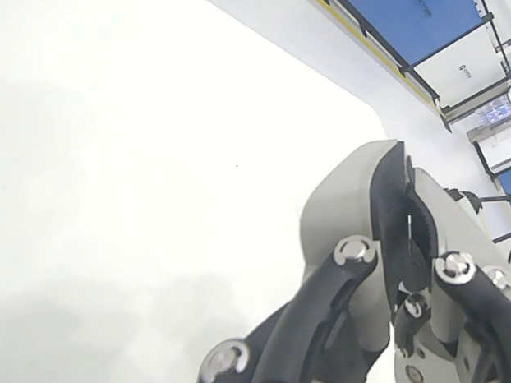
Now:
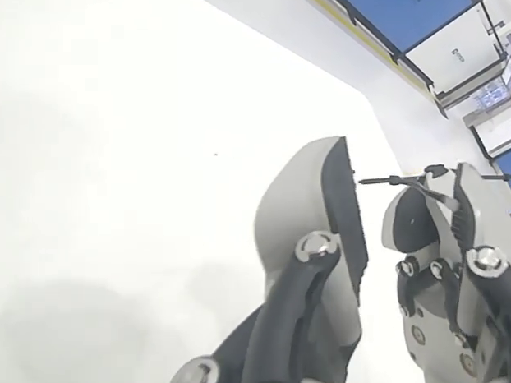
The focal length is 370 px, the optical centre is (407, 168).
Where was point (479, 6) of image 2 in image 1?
[488, 24]
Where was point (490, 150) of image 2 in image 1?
[492, 166]
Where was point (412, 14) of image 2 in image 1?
[422, 29]
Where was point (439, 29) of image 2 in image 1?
[448, 44]
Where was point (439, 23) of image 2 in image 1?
[448, 39]
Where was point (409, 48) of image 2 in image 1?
[417, 61]
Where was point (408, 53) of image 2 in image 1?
[416, 67]
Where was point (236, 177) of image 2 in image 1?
[252, 184]
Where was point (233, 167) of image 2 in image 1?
[250, 174]
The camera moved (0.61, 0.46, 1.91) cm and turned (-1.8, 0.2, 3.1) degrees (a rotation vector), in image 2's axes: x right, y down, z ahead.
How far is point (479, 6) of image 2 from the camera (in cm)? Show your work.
Same point in image 1: (488, 24)
Lens distortion: small
With the camera's turn undone = (488, 24) rotated by (1.8, -0.2, -3.1) degrees = (479, 6)
Shift in x = 479 − 479 = 0 px, too small to triangulate
Estimated depth ≈ 295.6 cm
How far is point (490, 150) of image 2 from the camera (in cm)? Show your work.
Same point in image 1: (492, 166)
Lens distortion: small
With the camera's turn undone = (492, 166) rotated by (1.8, -0.2, -3.1) degrees = (490, 150)
Shift in x = 490 − 490 = 0 px, too small to triangulate
Estimated depth ≈ 392.3 cm
